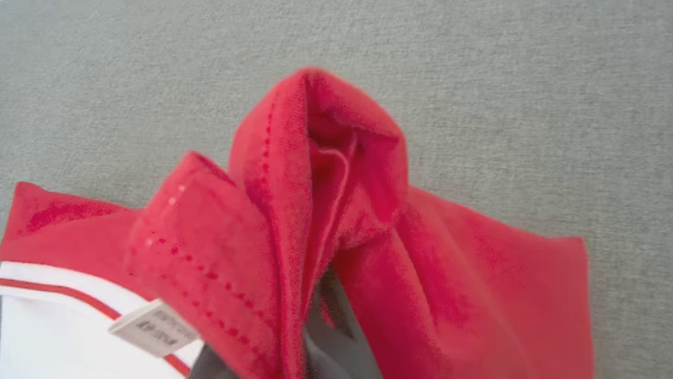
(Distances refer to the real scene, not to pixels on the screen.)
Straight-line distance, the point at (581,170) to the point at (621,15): 83mm.
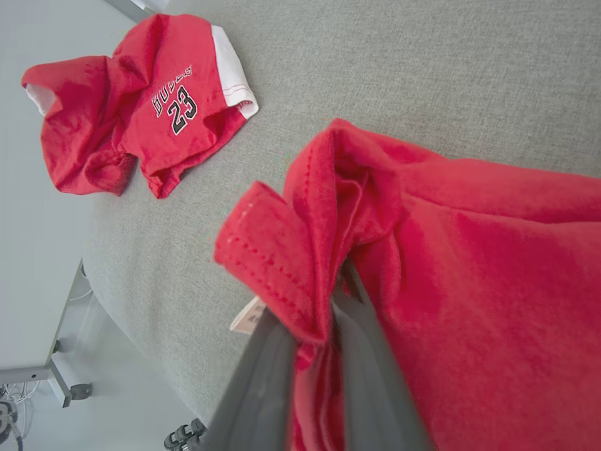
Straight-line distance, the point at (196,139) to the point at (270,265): 231mm.
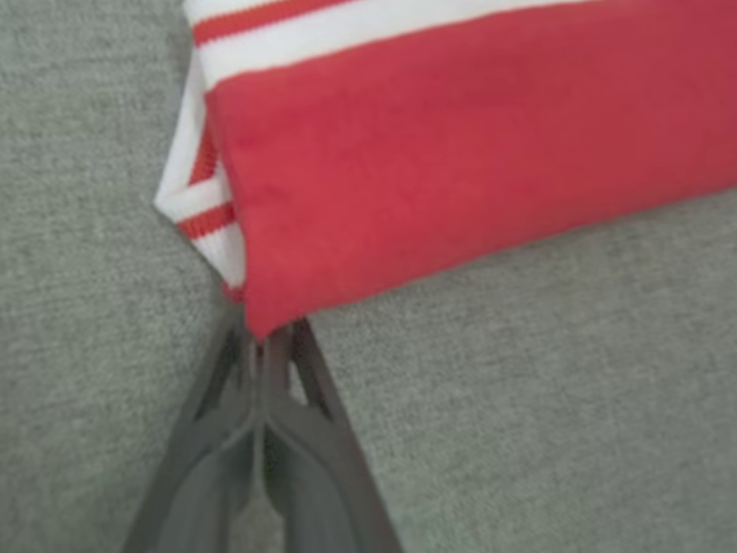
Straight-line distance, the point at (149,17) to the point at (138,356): 56mm.
